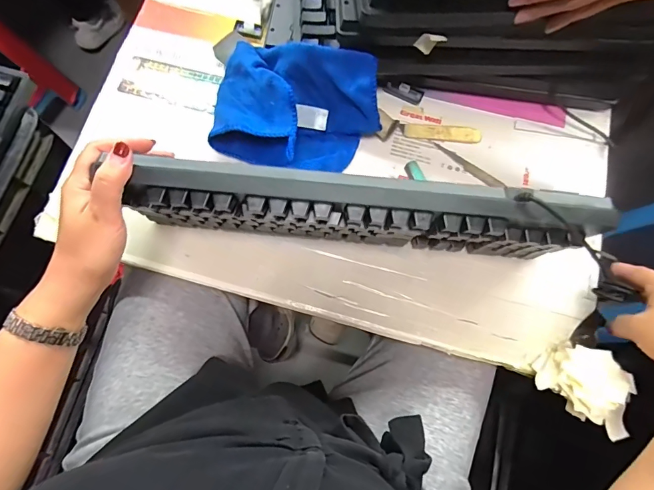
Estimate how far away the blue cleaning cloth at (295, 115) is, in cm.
46.1
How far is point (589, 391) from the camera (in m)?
0.37
